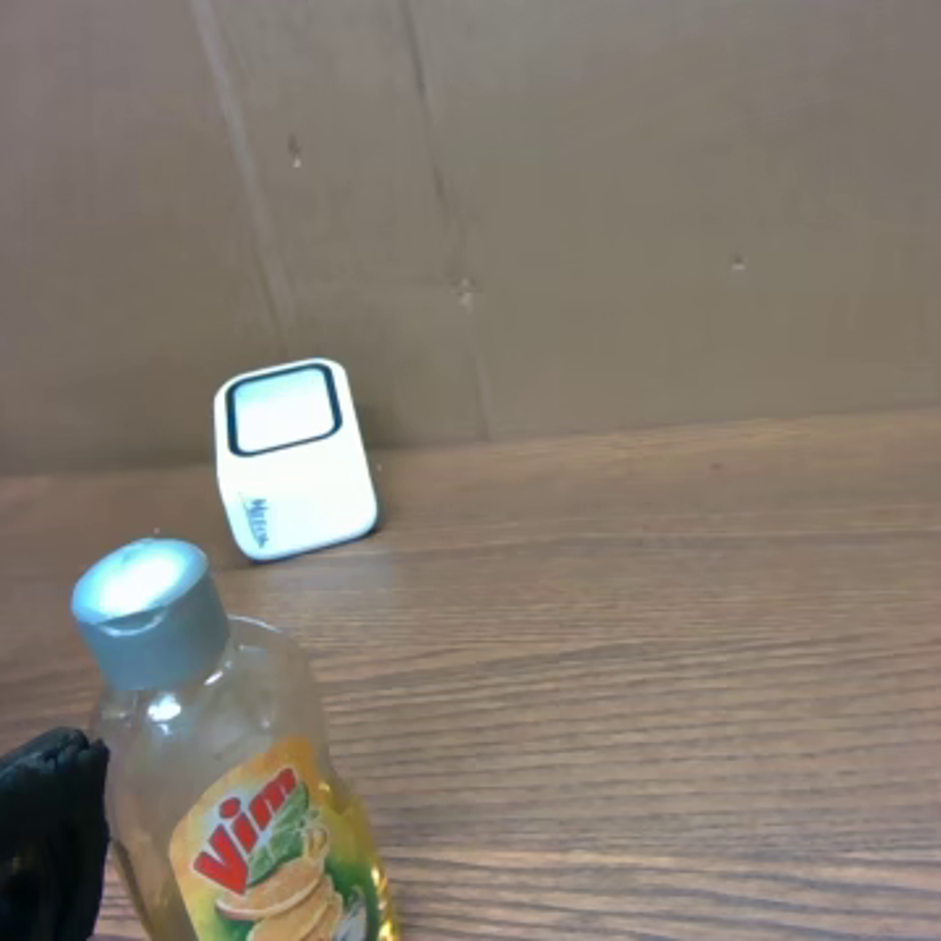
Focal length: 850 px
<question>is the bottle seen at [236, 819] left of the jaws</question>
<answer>Yes.</answer>
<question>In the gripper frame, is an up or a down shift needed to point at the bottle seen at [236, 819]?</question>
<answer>Shift down.</answer>
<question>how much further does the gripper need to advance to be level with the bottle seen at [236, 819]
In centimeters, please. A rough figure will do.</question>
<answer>Estimated 8 centimeters.</answer>
